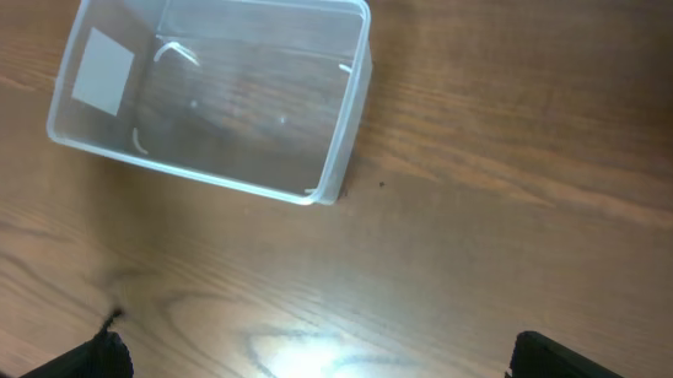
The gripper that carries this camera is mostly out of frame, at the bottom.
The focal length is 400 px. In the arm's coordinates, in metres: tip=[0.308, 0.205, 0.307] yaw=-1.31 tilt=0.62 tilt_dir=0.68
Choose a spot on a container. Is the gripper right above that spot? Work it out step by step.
Container: at (210, 92)
Where the gripper would land: (406, 294)
Gap right in the image ≈ -0.225 m
Gap up in the image ≈ 0.237 m
Image right, in the arm's axes = (cos(yaw), sin(yaw)) = (cos(-1.31), sin(-1.31)) = (0.258, -0.966)
Image up, in the arm's axes = (-sin(yaw), cos(yaw)) = (0.966, 0.258)
Move = gap right × image right + gap up × image up = -0.225 × (0.258, -0.966) + 0.237 × (0.966, 0.258) = (0.171, 0.278) m
Goal = tip + move = (0.308, 0.205) + (0.171, 0.278) = (0.479, 0.483) m
Length of the move = √(0.171² + 0.278²) = 0.326 m
Lined up (within 0.02 m)? 0.326 ≥ 0.02, so no
